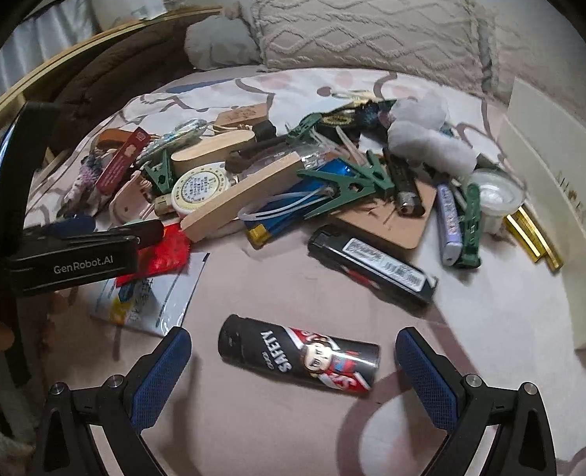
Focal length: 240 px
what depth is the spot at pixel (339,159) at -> The camera is 17.0cm from the spot at pixel (339,159).
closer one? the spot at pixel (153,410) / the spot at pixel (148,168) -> The spot at pixel (153,410), by the look of it.
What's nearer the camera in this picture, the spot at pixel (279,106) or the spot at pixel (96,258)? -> The spot at pixel (96,258), it seems.
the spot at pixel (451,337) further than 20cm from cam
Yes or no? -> no
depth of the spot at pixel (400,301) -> Approximately 12.2cm.
